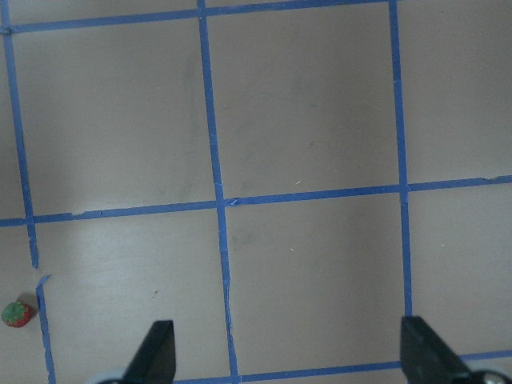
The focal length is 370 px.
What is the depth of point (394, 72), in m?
0.46
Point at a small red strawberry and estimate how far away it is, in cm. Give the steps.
Position in the image: (18, 312)
Endpoints: (8, 305), (26, 323)
Apparent size = √((26 - 8)² + (323 - 305)²) = 25 px
Physical size ≈ 3.2 cm
Distance from the camera = focal length × physical size / apparent size = 370 × 3.2 / 25 = 47.4 cm
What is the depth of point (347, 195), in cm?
47.6
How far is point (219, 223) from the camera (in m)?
0.48
